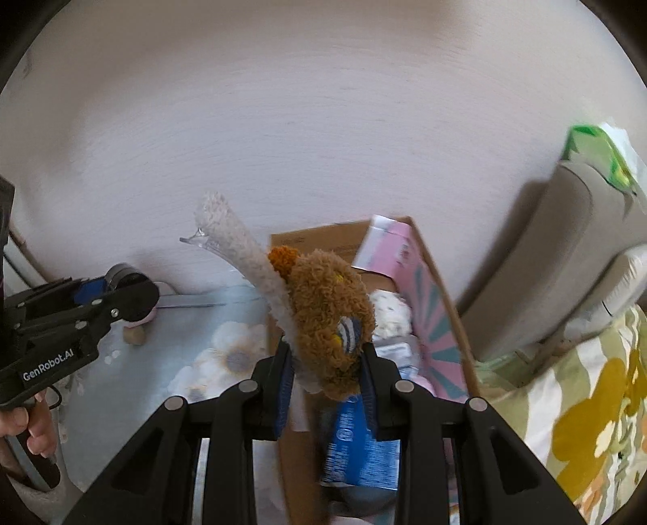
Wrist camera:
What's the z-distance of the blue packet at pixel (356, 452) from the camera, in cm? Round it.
16 centimetres

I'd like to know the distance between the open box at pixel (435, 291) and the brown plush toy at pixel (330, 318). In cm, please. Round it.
18 centimetres

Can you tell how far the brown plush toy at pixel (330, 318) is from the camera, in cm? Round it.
9 centimetres

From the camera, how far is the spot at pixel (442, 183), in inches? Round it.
10 inches

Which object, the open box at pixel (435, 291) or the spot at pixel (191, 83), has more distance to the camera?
the open box at pixel (435, 291)

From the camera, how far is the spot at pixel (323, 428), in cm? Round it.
21 centimetres

